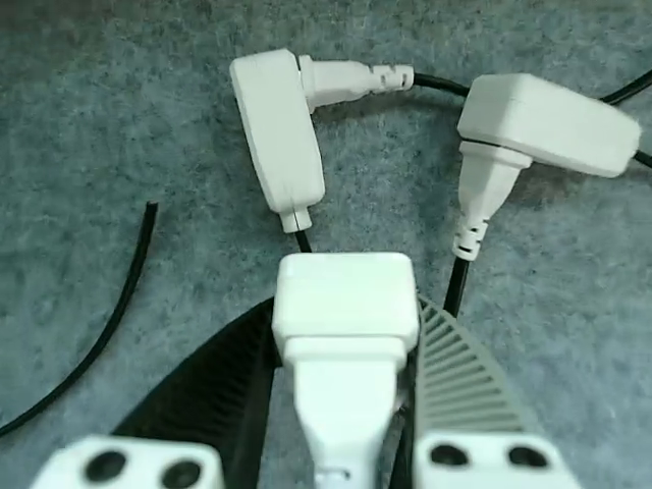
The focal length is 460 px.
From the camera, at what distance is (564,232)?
0.17m

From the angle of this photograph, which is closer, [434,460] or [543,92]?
[434,460]

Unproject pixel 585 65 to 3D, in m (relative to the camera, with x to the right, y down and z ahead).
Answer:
(0.094, -0.066, 0.167)

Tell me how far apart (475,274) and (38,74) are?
176 mm

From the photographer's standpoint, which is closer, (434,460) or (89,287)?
(434,460)

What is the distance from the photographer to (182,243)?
16.9 centimetres

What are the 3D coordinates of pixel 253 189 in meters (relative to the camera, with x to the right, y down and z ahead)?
(-0.027, -0.021, 0.168)

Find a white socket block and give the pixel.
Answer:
[346, 300]

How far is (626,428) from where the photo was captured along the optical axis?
0.554 feet

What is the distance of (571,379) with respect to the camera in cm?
16.9

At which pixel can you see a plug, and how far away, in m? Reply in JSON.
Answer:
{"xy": [357, 76], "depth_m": 0.144}

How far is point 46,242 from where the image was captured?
6.72 inches

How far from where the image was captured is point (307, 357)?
10.3 cm

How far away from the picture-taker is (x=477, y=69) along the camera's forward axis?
6.60 inches

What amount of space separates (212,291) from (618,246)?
0.489 ft

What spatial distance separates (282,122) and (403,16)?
0.07 m

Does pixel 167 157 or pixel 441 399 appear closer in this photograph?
pixel 441 399

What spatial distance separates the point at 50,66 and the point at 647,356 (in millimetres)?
243

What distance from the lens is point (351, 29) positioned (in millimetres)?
168
